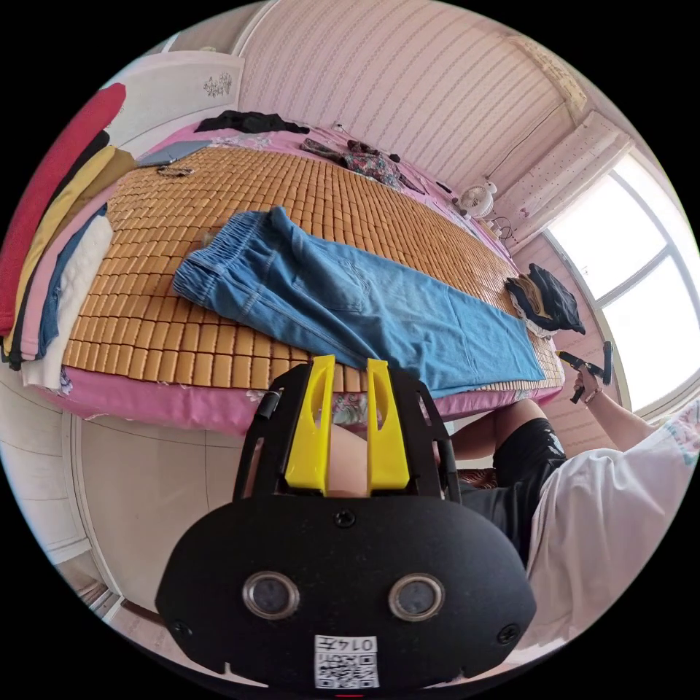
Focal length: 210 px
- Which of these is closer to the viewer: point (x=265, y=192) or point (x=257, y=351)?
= point (x=257, y=351)
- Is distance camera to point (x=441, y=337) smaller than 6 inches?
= No
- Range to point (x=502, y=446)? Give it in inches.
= 15.9
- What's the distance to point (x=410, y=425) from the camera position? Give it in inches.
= 3.2
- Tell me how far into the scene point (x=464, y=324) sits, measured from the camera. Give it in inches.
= 16.7
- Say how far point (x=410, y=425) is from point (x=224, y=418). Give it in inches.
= 8.9
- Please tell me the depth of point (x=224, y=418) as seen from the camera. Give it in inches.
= 8.4
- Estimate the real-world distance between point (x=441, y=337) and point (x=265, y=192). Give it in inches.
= 19.4
